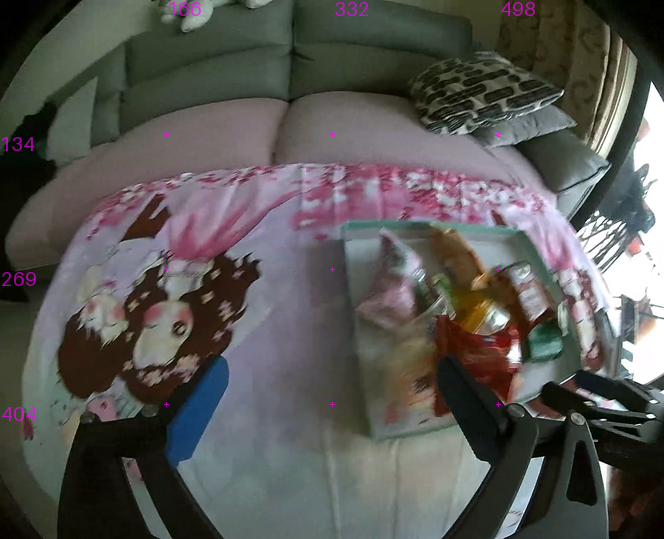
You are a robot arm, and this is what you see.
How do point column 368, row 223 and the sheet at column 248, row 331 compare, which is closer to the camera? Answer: The sheet at column 248, row 331 is the nearer one.
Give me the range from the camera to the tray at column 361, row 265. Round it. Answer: The tray at column 361, row 265 sits about 29 centimeters away.
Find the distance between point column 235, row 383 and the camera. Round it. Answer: 22 centimeters.
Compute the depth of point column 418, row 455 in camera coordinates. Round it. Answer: The depth is 18 centimeters.
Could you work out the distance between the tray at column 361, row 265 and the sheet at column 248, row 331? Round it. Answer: Approximately 14 centimeters.
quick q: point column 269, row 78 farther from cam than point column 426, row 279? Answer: yes
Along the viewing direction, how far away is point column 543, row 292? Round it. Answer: I'd say 22 centimeters.
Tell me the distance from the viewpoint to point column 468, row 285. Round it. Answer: It's about 24 centimeters away.
